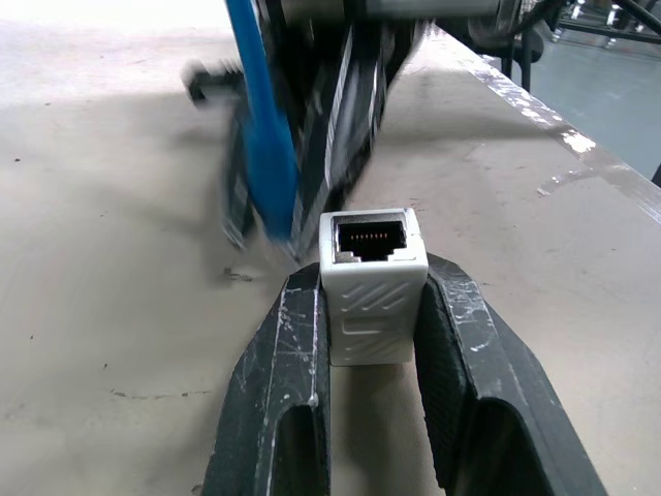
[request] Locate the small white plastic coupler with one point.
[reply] column 372, row 290
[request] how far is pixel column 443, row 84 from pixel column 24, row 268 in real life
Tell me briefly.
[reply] Around 20.6cm.
